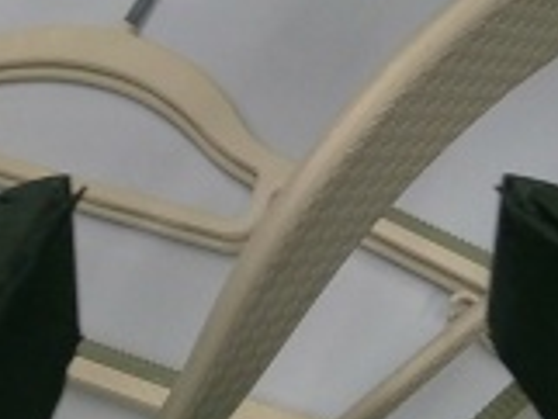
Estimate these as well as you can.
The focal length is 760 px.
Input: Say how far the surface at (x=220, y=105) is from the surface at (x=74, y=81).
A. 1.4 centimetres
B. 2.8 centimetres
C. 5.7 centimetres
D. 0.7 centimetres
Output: C
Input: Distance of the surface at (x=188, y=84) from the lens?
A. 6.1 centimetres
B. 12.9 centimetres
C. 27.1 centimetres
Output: C
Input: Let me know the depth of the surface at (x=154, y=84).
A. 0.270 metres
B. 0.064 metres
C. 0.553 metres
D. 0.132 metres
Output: A
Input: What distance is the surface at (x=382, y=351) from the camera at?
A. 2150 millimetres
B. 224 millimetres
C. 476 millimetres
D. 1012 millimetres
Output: B
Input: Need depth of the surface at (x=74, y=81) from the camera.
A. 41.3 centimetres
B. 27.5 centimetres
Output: B
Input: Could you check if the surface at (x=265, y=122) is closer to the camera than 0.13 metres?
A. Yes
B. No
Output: B
